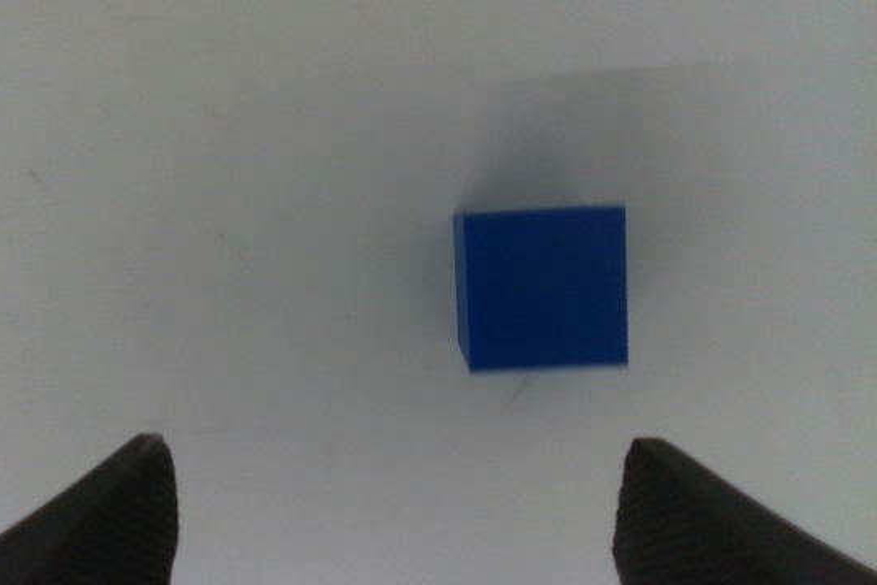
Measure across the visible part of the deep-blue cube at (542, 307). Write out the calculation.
Real size ≈ 5.0 cm
Edge pixels: (539, 209), (545, 369)
Apparent size = √((545 - 539)² + (369 - 209)²) = 160 px
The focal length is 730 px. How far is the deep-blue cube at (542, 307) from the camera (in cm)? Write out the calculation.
Depth = focal length × real size / apparent size = 730 × 5.0 / 160 = 22.8 cm
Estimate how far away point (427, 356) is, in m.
0.286
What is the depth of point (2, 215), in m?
0.290
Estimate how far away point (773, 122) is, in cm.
27.1
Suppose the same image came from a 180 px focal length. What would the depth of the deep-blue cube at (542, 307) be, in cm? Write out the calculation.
Depth = focal length × real size / apparent size = 180 × 5.0 / 160 = 5.6 cm
